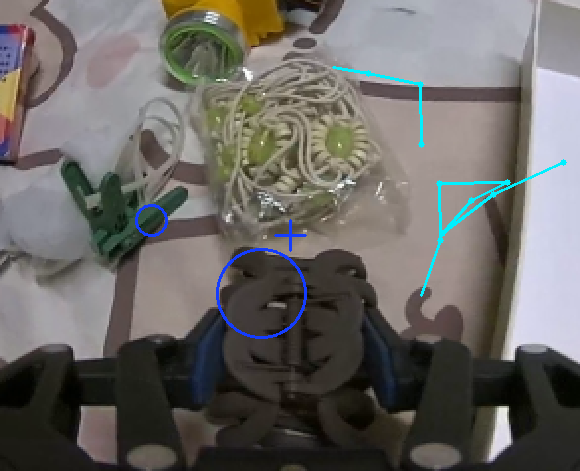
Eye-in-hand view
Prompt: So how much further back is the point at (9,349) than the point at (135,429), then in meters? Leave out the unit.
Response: 0.142

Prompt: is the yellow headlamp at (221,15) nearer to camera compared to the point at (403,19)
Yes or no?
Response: yes

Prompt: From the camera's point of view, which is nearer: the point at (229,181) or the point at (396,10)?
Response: point at (229,181)

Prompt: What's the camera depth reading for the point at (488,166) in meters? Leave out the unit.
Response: 0.225

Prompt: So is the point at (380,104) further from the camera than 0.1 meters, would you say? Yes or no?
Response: yes

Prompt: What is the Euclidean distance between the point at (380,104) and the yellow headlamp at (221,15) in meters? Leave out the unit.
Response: 0.098

